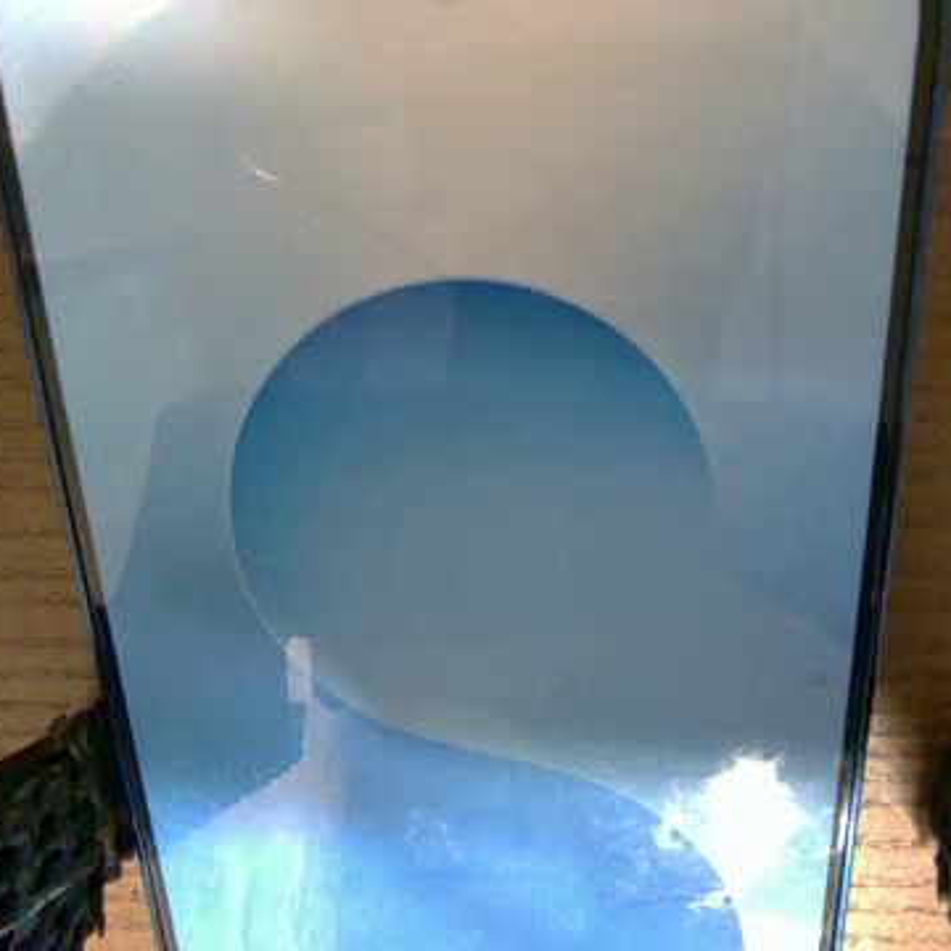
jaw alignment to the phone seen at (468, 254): 0 cm to the left and 6 cm up
